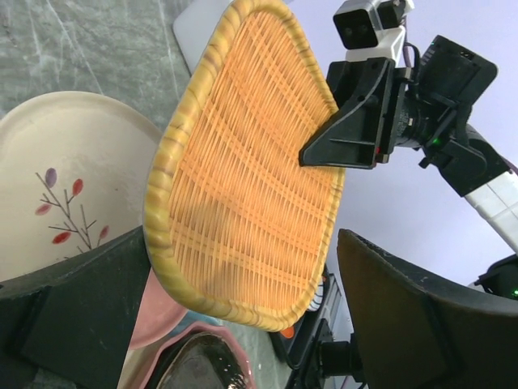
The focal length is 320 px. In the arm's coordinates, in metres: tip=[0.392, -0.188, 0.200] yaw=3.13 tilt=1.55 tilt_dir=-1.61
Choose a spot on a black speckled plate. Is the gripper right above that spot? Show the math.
Black speckled plate: at (200, 362)
Where the gripper would land: (196, 249)
Error right in the picture ≈ 0.154 m
Error up in the picture ≈ -0.020 m
Picture right, in the arm's axes = (cos(yaw), sin(yaw)) = (cos(3.13), sin(3.13)) = (-1.000, 0.012)
Picture up, in the arm's axes = (-sin(yaw), cos(yaw)) = (-0.012, -1.000)
Move = error right × picture right + error up × picture up = 0.154 × (-1.000, 0.012) + (-0.020) × (-0.012, -1.000) = (-0.154, 0.022) m
New position = tip + move = (0.392, -0.188) + (-0.154, 0.022) = (0.238, -0.166) m
Distance to move = √((-0.154)² + 0.022²) = 0.156 m
Lined up (within 0.02 m)? 0.156 ≥ 0.02, so no
